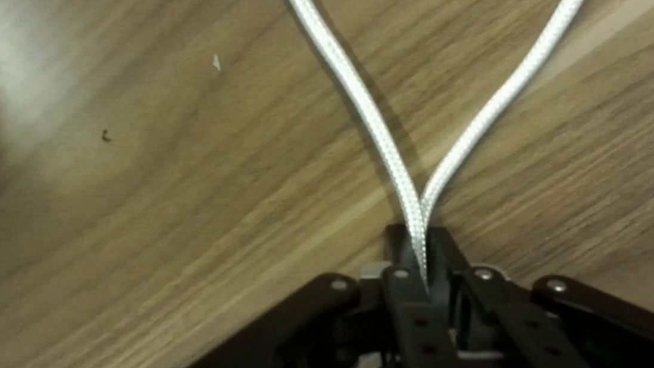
Operator: How far does the camera sit from the point at (x=313, y=244) (cm)? Answer in a sentence.
Robot: The camera depth at the point at (x=313, y=244) is 17.4 cm.
Operator: Measure the point at (x=294, y=190) to the point at (x=94, y=117), straight line. Answer in cm. Answer in a sentence.
Robot: Measured point to point, the point at (x=294, y=190) and the point at (x=94, y=117) are 7.7 cm apart.
Operator: How far is the point at (x=313, y=244) away from the point at (x=512, y=77) (cm)? Answer in a sentence.
Robot: Measured in 3D, the distance from the point at (x=313, y=244) to the point at (x=512, y=77) is 9.7 cm.
